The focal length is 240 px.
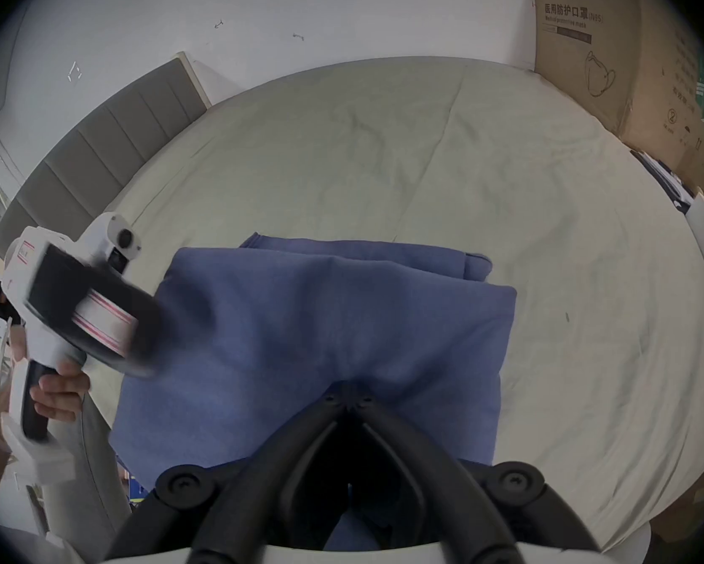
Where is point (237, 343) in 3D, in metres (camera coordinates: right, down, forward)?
(-0.069, 0.037, 0.132)

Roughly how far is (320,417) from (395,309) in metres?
0.07

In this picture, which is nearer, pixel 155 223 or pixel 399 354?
pixel 399 354

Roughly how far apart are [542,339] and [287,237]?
0.648ft

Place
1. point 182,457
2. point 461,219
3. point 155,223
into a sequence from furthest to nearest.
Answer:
1. point 155,223
2. point 461,219
3. point 182,457

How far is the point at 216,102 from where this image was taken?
87.4 centimetres

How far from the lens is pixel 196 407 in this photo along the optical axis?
117 mm

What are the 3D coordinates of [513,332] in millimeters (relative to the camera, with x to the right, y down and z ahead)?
(96, 29, 120)

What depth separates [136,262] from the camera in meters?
0.24

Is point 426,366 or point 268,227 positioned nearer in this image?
point 426,366

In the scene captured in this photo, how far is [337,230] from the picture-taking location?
0.18m

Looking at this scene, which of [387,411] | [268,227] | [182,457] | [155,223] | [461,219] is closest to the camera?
[387,411]

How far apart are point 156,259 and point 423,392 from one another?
312mm

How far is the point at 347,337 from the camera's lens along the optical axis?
0.12 meters

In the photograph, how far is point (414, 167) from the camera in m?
0.21

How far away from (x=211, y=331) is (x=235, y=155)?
1.021 ft

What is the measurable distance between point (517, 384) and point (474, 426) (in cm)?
3.8

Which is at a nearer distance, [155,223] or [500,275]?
[500,275]

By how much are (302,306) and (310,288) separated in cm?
1.1

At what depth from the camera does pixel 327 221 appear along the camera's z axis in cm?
19.1

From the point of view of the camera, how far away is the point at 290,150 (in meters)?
0.28

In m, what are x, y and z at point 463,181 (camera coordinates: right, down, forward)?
(0.099, -0.089, 0.188)

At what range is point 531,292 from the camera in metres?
0.13
